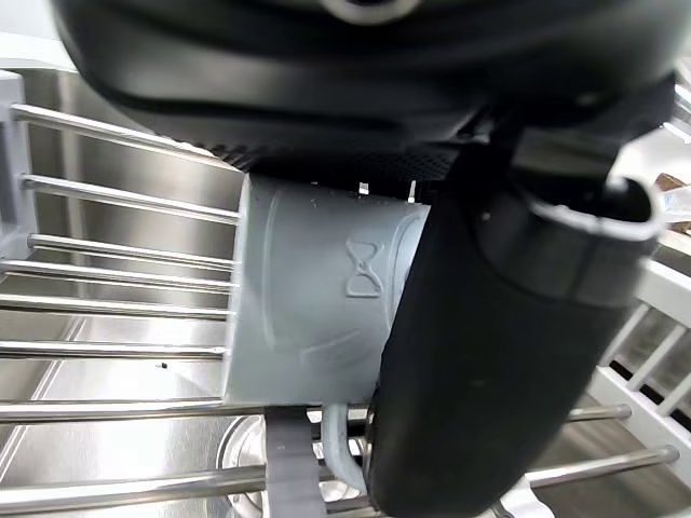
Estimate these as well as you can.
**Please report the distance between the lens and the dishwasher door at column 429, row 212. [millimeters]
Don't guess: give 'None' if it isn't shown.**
None

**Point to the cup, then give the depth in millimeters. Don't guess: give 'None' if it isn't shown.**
column 314, row 313, 74 millimetres

